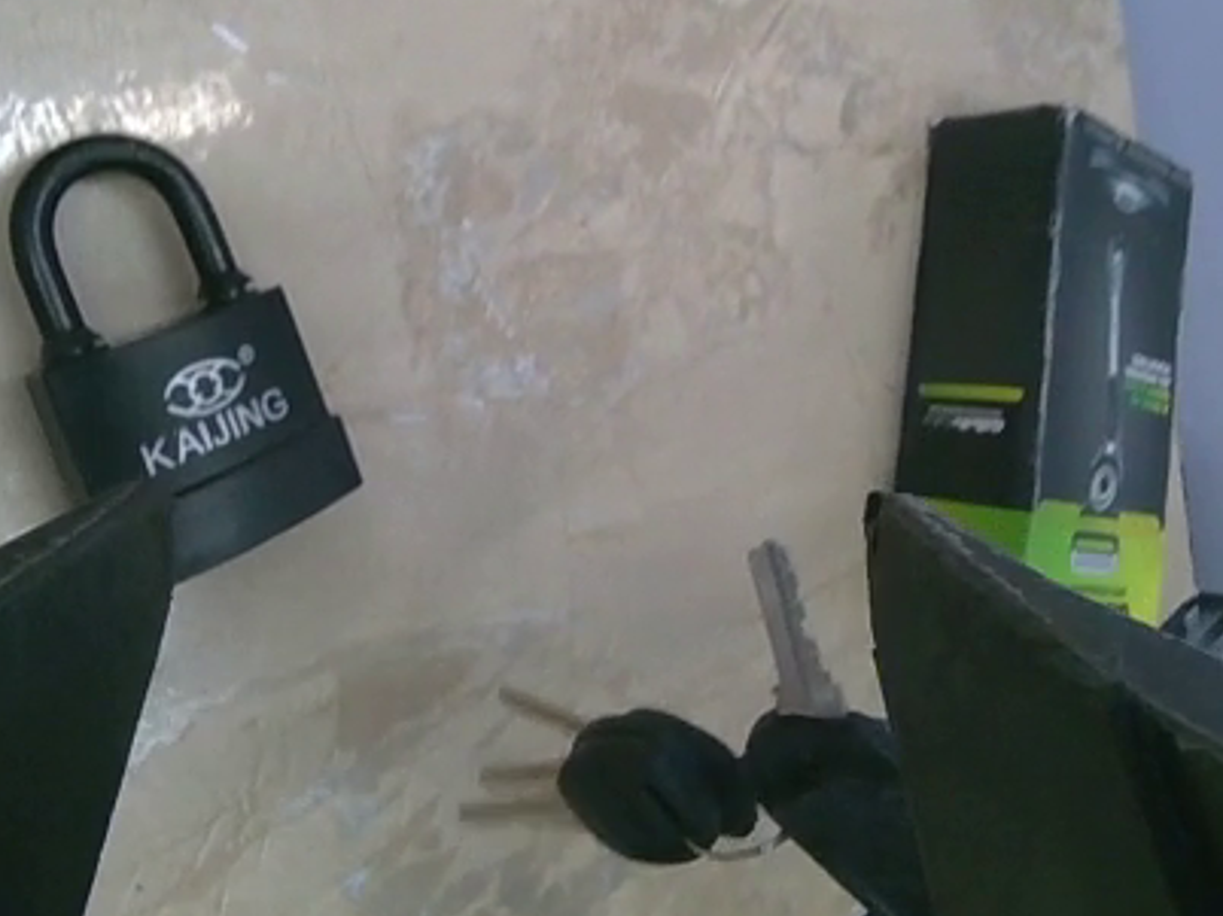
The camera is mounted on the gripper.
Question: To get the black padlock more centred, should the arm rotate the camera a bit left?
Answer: yes

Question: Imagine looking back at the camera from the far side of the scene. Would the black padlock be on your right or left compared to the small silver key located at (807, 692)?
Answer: right

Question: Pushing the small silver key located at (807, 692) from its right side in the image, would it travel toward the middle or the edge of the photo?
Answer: the middle

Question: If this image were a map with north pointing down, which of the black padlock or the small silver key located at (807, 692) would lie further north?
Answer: the small silver key

